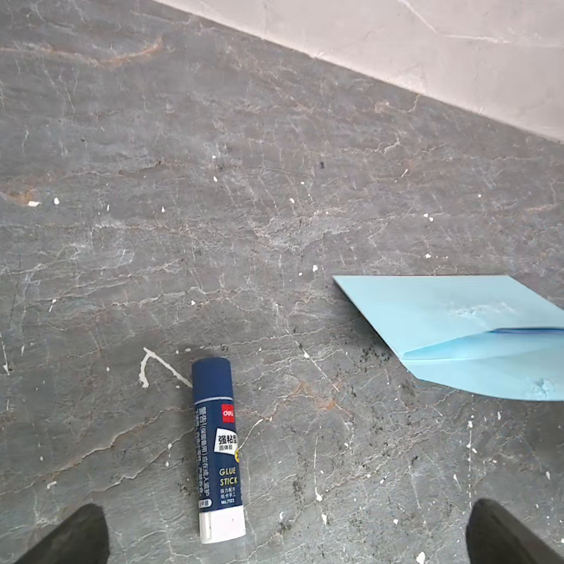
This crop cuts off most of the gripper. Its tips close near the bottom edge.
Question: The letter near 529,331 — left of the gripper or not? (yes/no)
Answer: No.

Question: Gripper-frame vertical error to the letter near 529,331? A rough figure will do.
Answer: Down: 0.07 metres.

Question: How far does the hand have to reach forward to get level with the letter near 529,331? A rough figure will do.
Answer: Approximately 0.21 metres.

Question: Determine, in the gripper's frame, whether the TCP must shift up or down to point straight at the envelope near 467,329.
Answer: Down.

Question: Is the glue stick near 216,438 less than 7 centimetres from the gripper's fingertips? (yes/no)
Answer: No.

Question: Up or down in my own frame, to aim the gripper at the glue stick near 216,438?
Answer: Down.

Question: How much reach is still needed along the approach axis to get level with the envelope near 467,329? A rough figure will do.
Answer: Approximately 0.21 metres.

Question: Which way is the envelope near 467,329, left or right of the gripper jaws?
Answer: Right.

